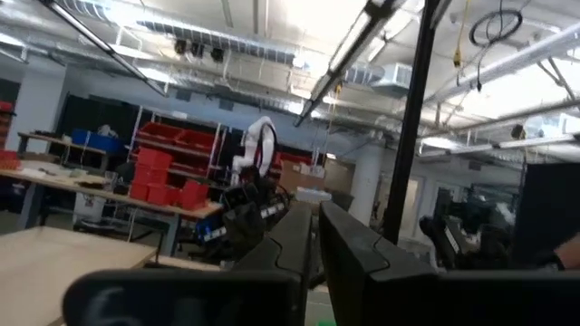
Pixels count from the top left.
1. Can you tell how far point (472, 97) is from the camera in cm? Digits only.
370
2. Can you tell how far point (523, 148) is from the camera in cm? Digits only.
429
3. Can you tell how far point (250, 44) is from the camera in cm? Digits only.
339
